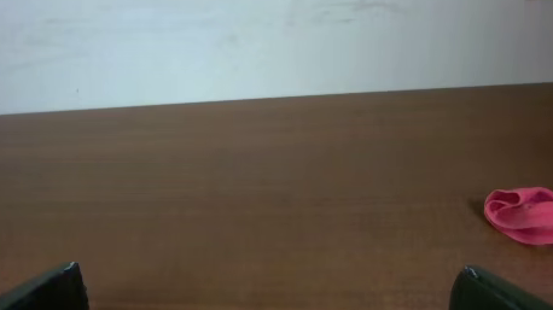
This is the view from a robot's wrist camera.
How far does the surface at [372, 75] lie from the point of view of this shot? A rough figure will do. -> approximately 61 centimetres
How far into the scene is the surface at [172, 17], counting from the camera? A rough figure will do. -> approximately 56 centimetres
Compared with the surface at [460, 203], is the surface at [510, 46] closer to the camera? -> no
